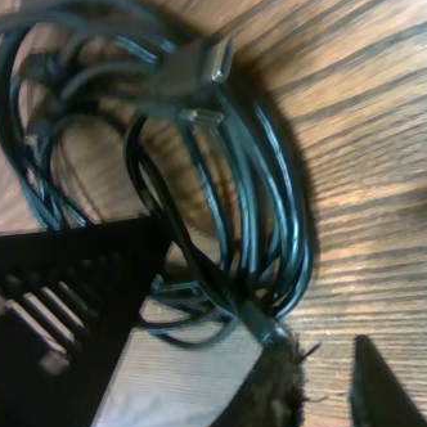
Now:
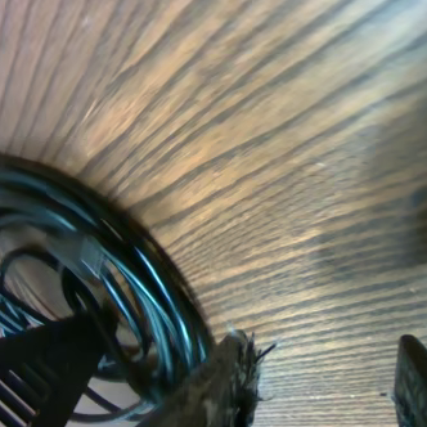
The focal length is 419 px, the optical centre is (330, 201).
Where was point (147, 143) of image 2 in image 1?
[314, 4]
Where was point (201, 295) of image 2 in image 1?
[325, 220]
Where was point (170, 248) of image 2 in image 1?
[307, 152]
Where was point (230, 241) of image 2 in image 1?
[402, 147]
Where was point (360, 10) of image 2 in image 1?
out of view
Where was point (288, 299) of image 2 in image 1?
out of view
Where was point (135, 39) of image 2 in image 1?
out of view
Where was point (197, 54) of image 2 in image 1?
out of view
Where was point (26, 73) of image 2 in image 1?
out of view
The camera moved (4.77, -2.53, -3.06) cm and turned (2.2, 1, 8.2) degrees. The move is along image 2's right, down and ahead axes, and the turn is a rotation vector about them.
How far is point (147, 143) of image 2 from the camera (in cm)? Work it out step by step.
Match in image 1: (314, 4)
Lens distortion: small
With the camera's turn undone = (314, 4) rotated by (-2.2, -1, -8.2) degrees = (281, 28)
Parallax in x = 281 - 147 = 134 px
Pixels from centre = 281 - 330 = -49 px
Depth = (focal length * move right - pixels from centre * move ahead) / parallax = (419 * 4.77 - (-49) * (-3.06)) / 134 = (1998.63 - 149.94) / 134 = 1848.69 / 134 = 13.8 cm
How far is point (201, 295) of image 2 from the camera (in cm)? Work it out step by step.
Match in image 1: (325, 220)
Lens distortion: small
With the camera's turn undone = (325, 220) rotated by (-2.2, -1, -8.2) degrees = (322, 237)
Parallax in x = 322 - 201 = 121 px
Pixels from centre = 322 - 330 = -8 px
Depth = (focal length * move right - pixels from centre * move ahead) / parallax = (419 * 4.77 - (-8) * (-3.06)) / 121 = (1998.63 - 24.48) / 121 = 1974.15 / 121 = 16.3 cm
